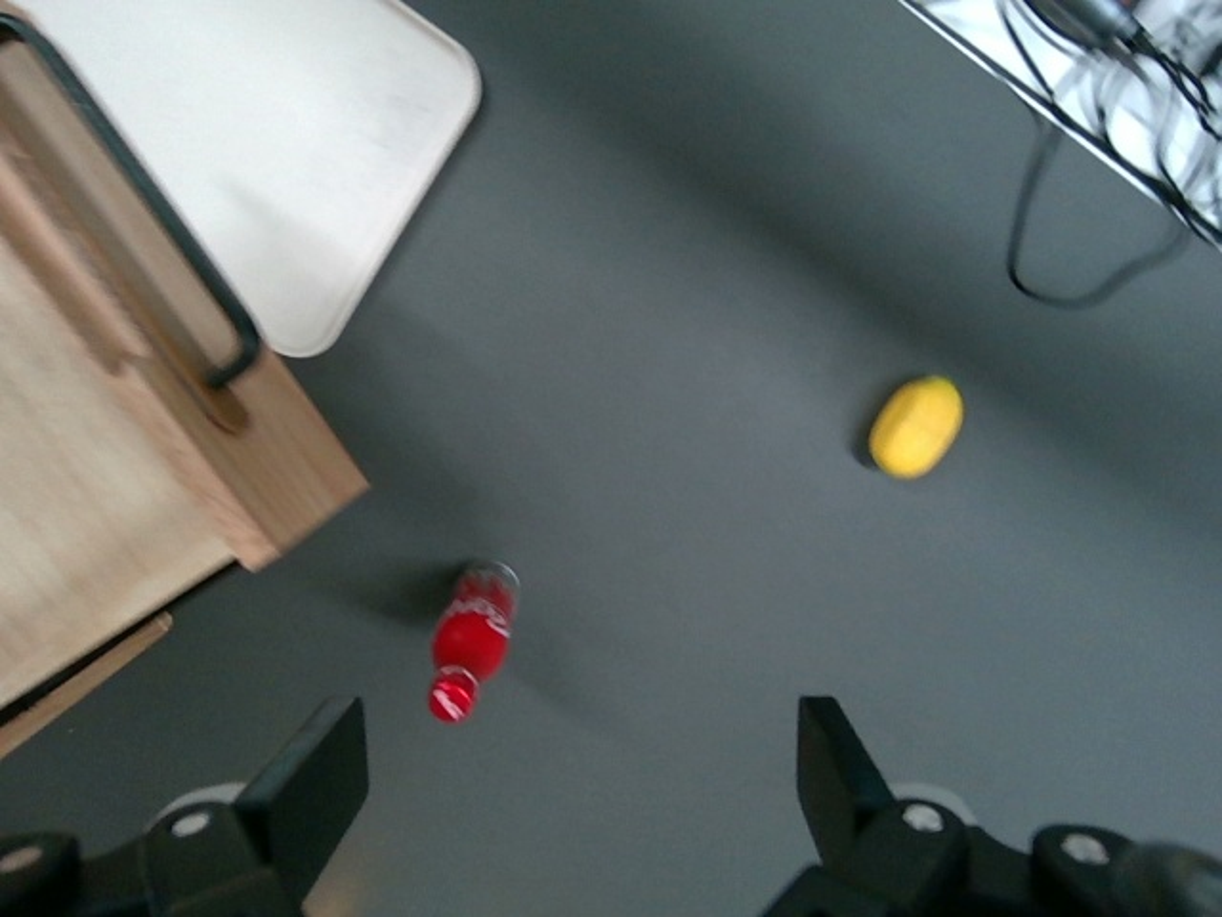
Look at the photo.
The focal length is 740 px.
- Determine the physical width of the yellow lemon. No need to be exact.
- 2 inches
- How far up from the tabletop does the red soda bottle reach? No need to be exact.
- 7 inches
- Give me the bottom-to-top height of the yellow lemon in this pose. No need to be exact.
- 2 inches
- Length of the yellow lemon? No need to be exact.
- 3 inches
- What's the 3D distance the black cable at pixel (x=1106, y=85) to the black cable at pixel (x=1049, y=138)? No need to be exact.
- 2 inches
